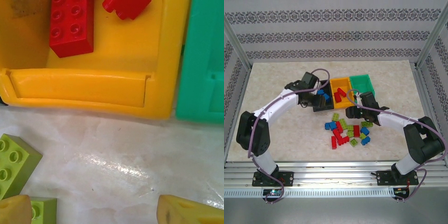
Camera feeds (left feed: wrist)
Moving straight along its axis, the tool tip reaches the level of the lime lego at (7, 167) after 6.2 cm.
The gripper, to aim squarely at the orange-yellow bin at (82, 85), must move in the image up.
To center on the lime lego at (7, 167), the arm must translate left.
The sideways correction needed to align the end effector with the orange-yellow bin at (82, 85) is 0.7 cm to the left.
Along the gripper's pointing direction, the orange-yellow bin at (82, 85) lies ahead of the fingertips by 5.7 cm.
